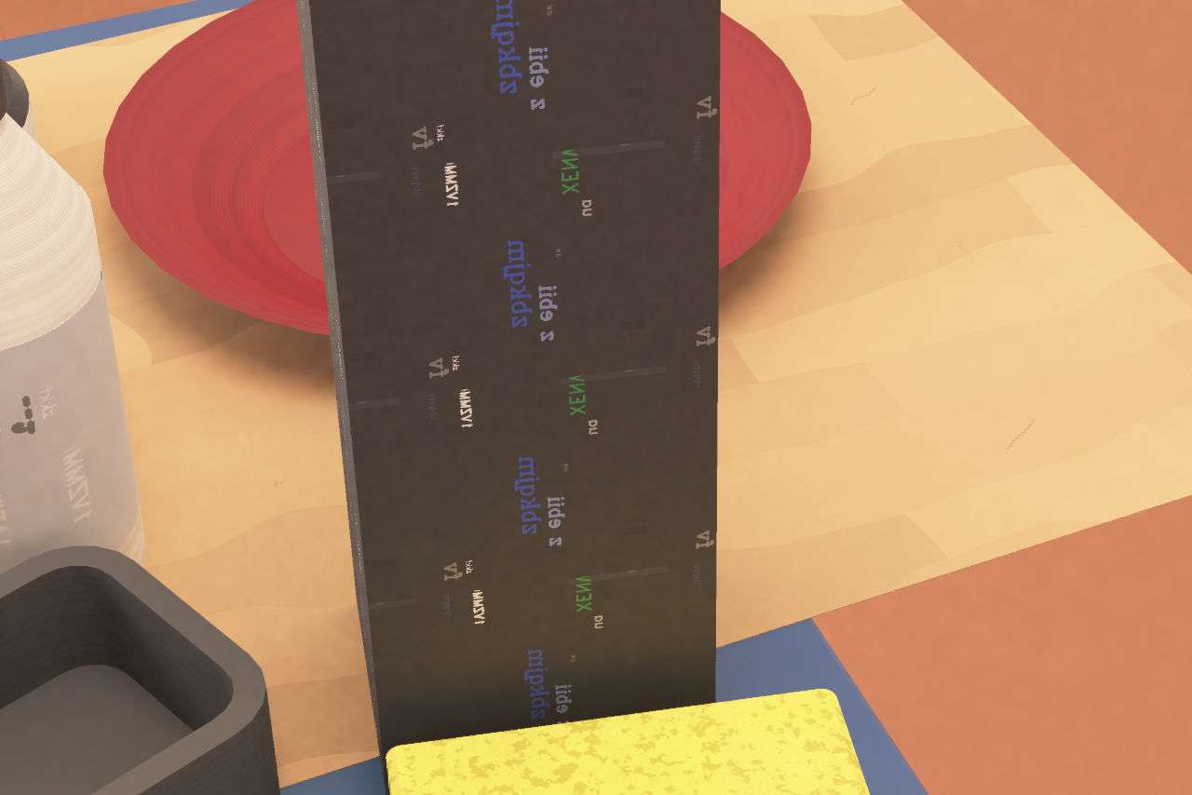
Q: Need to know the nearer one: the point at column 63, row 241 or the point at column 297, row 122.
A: the point at column 63, row 241
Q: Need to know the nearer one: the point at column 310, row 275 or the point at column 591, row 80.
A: the point at column 591, row 80
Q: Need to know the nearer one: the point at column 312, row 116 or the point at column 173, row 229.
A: the point at column 312, row 116
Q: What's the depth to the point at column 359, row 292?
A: around 53.3 cm
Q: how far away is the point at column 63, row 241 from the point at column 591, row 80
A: around 15.8 cm
